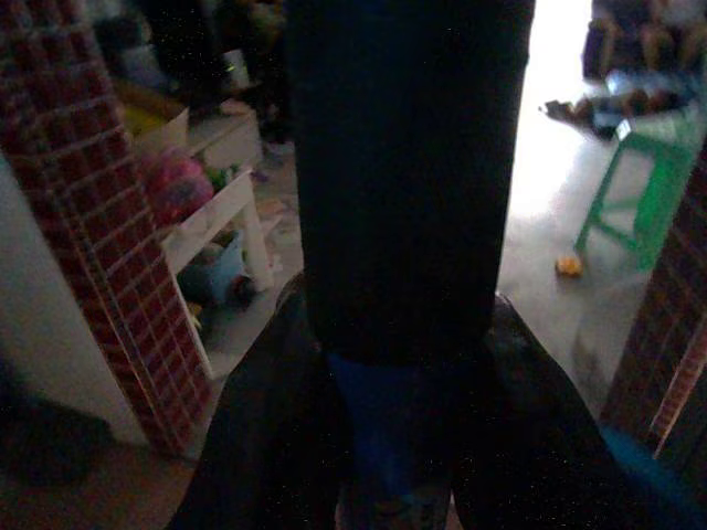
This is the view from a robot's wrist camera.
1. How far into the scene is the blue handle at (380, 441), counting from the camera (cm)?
6.5 cm
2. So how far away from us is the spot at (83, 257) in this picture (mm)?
683 mm
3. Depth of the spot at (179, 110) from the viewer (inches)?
46.1 in
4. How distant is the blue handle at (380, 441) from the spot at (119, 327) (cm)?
81.3 cm
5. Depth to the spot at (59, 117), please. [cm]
62.8 cm
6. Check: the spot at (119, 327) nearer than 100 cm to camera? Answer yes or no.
Yes
